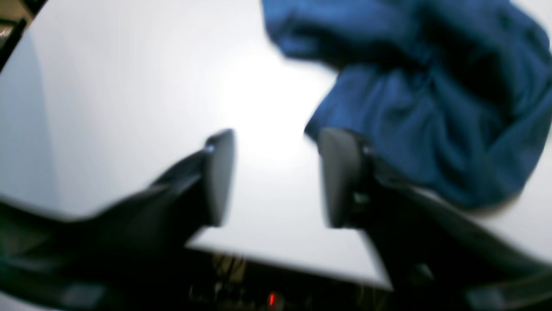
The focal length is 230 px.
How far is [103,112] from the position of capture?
0.238 meters

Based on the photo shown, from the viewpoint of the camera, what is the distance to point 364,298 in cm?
17.8

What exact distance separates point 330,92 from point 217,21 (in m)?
0.167

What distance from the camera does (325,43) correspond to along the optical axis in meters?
0.264

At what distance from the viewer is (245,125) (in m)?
0.234

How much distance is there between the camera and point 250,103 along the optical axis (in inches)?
9.57

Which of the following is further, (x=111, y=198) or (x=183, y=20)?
(x=183, y=20)

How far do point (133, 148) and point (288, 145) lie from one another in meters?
0.149

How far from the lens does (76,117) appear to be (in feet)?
0.774

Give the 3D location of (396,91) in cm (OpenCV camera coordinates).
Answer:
(12.1, -6.9, 24.4)

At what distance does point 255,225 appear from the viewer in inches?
7.83

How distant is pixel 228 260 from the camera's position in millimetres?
189

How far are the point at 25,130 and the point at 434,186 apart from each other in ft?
1.311

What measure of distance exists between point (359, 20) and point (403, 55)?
0.059 metres

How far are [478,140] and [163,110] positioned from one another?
0.988ft

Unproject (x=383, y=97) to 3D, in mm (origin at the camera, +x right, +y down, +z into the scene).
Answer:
(107, -63, 244)

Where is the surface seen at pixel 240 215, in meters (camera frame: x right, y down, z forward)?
(-0.035, 0.049, 0.202)

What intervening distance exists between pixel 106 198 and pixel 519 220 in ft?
1.187

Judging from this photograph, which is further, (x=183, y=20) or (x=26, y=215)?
(x=183, y=20)

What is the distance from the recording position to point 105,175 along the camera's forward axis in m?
0.215
